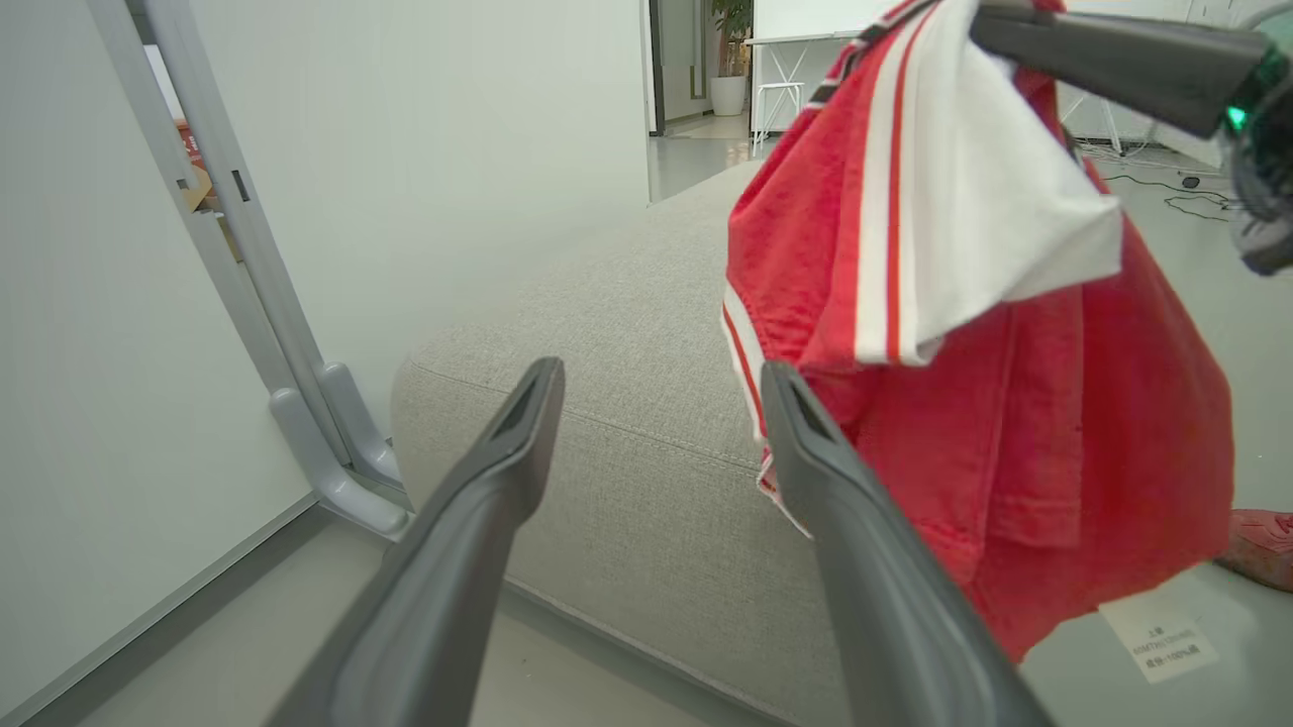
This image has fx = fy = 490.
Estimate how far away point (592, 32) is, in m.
1.041
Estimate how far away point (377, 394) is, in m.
0.742
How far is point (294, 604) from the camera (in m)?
0.604
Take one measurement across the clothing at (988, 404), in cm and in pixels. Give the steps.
Real span ≈ 22.1 cm
Edge pixels: (812, 100), (1102, 601)
Span in pixels = √((1102 - 812)² + (601 - 100)²) = 579 px
